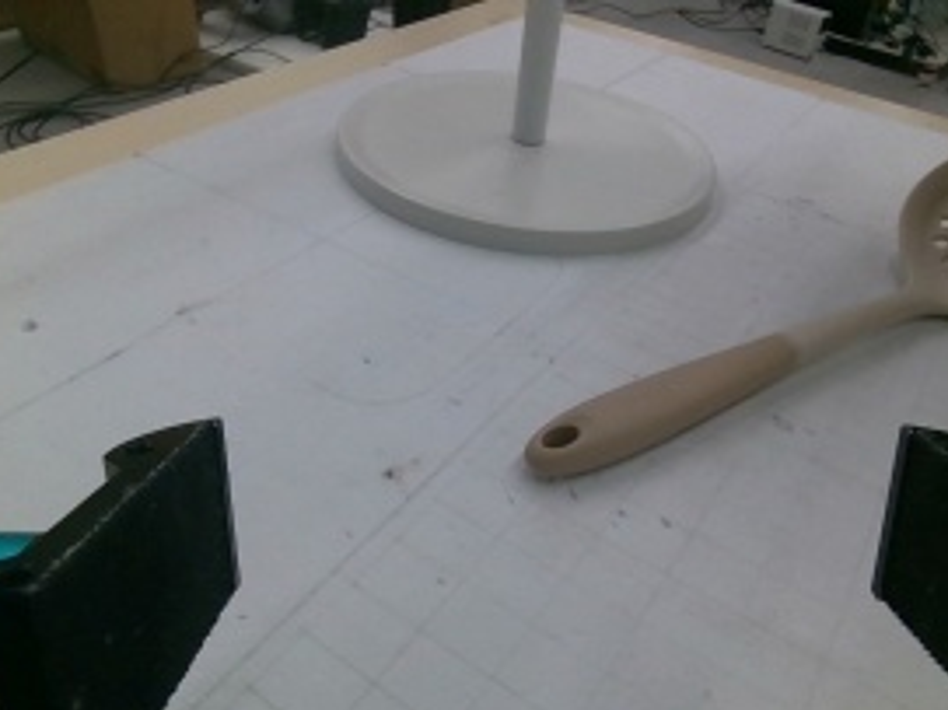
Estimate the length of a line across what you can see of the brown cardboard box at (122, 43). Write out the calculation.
Physical size ≈ 45.6 cm
Edge pixels: (33, 43), (197, 43)
Size in the image = 197 - 33 = 164 px
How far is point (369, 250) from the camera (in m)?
0.346
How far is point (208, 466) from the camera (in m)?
0.092
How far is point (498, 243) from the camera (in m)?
0.354
